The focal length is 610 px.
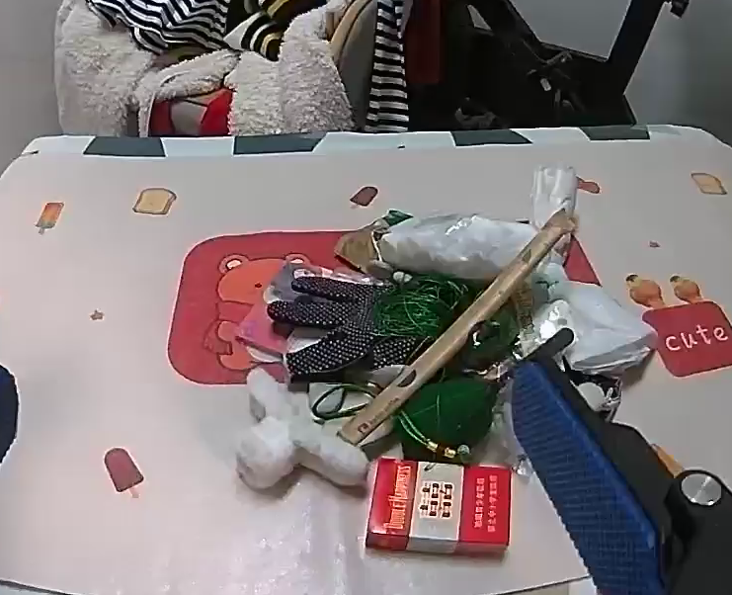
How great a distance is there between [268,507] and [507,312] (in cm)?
22.6

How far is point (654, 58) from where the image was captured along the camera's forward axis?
1267 millimetres

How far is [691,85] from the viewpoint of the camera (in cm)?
124.5

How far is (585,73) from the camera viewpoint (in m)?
1.132

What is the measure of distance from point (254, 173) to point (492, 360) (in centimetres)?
35.9

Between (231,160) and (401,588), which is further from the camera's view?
(231,160)

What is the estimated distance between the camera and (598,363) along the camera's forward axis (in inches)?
17.22

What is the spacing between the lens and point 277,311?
1.565 ft

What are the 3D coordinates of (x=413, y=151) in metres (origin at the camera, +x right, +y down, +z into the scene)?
(0.058, -0.170, 0.704)

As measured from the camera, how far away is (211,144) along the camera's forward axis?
0.703 metres

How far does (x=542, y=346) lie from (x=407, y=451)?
0.123m

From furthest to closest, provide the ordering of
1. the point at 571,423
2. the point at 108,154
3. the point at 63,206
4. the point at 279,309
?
1. the point at 108,154
2. the point at 63,206
3. the point at 279,309
4. the point at 571,423

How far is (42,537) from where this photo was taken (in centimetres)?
35.0

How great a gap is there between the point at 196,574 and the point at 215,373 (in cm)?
16.7

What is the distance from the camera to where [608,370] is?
1.451ft

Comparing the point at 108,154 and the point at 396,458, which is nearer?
the point at 396,458

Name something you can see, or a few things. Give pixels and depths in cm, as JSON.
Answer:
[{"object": "pale cartoon-print counter", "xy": [85, 280], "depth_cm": 52.3}, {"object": "red-and-white cigarette box", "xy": [440, 509], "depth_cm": 36.6}]

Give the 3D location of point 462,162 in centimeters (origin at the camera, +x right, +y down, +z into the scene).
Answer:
(11.4, -15.1, 68.6)
